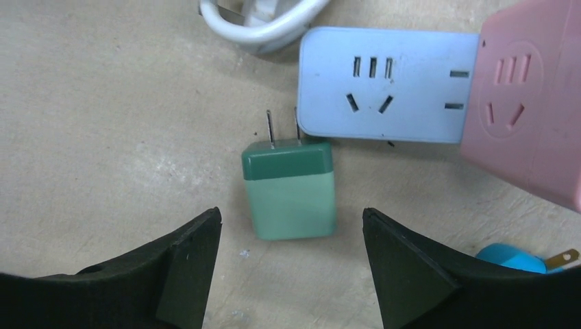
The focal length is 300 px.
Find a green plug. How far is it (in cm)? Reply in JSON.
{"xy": [289, 195], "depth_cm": 13.9}
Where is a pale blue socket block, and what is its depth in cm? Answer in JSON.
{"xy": [387, 85], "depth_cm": 12.1}
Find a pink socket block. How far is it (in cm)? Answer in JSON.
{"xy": [527, 103], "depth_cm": 8.7}
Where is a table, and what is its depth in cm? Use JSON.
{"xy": [103, 123], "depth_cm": 15.8}
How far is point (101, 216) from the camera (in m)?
0.17
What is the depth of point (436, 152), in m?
0.16
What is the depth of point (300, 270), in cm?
17.5
